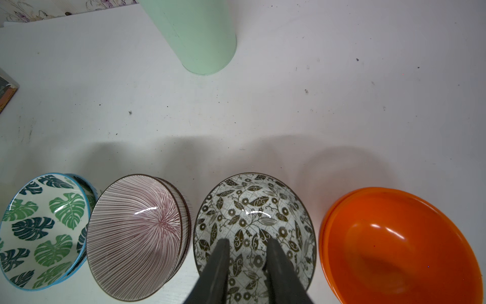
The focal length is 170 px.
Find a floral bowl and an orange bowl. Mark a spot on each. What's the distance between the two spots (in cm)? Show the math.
Floral bowl: at (252, 209), depth ≈ 20.8 cm
Orange bowl: at (397, 254), depth ≈ 17.7 cm
Difference in the image plane ≈ 15.4 cm
Depth difference = 20.8 − 17.7 = 3.1 cm
Straight-line distance = √(difference in the image plane² + depth difference²) = √(15.4² + 3.1²) = 15.7 cm
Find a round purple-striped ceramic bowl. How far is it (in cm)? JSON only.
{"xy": [139, 228], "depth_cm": 21.4}
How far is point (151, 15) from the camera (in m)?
0.20
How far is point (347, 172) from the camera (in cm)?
22.5
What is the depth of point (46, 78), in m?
0.34
